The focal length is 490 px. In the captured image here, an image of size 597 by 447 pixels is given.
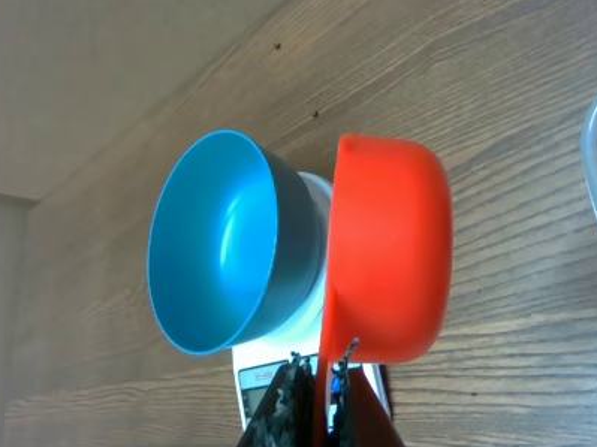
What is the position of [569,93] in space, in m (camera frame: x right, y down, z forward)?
(0.171, -0.082, 0.290)

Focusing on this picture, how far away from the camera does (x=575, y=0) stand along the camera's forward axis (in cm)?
29.7

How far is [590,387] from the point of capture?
25.7 cm

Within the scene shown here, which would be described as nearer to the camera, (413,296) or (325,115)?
(413,296)

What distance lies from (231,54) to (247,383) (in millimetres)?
375

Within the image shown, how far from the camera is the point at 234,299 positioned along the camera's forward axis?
42.2cm

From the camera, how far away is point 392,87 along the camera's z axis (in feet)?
1.294

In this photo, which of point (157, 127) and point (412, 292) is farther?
point (157, 127)

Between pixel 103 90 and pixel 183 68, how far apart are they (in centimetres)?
11.8

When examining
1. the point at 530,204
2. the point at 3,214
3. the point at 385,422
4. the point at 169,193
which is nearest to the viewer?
the point at 385,422

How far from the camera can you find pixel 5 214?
98.0cm

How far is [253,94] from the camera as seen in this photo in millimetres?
534

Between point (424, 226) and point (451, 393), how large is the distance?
25.0cm

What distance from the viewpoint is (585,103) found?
0.282 m

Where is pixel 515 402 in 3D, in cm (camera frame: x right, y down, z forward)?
(13.1, 10.8, 28.4)

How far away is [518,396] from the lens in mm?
284

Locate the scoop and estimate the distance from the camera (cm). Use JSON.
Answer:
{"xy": [388, 247], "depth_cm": 10.3}

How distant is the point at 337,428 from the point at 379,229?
0.146 feet
